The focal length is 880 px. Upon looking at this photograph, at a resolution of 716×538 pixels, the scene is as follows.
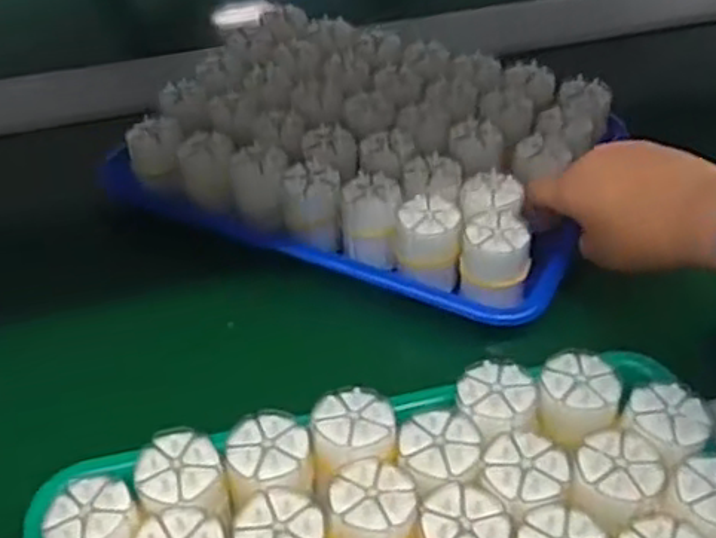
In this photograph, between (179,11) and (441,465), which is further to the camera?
(179,11)

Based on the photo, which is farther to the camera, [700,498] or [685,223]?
[685,223]

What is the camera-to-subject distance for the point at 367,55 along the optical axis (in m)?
0.668

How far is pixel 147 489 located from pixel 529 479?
6.57 inches

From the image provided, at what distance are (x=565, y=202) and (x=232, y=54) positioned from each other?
0.958 ft

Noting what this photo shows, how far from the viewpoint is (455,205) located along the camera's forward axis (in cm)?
53.8

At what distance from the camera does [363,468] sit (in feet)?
1.297

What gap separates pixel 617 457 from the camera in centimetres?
39.8

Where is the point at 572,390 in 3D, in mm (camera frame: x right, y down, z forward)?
(103, 57, 427)

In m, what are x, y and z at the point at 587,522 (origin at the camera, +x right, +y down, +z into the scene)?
(0.096, 0.105, 0.375)

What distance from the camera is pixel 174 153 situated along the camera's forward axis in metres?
0.600

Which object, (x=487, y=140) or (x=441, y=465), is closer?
(x=441, y=465)

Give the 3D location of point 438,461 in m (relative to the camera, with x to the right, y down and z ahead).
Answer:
(0.036, 0.085, 0.400)

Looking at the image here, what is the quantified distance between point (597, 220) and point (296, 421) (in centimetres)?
21.3

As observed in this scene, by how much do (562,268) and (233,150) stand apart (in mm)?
227

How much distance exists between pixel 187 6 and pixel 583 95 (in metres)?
0.973

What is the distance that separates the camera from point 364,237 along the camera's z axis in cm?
56.2

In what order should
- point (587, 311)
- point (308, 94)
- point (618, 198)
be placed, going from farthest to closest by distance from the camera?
point (308, 94) → point (587, 311) → point (618, 198)

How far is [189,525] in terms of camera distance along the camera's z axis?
0.378m

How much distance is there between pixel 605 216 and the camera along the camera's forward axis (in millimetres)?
503

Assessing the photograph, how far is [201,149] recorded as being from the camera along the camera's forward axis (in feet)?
1.926

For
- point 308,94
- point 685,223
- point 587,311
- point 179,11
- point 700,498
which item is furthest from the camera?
point 179,11

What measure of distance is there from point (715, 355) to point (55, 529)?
1.232ft
